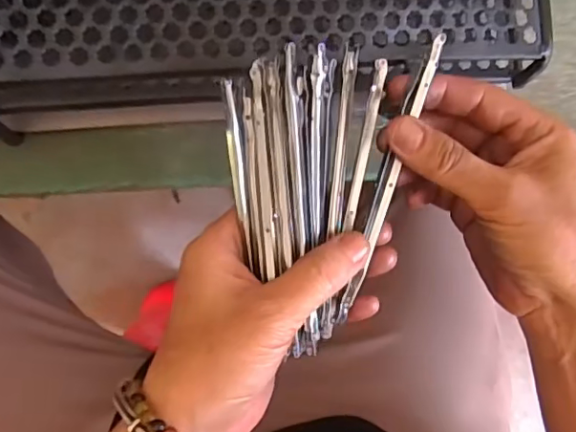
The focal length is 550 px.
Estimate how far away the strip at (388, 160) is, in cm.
25.7
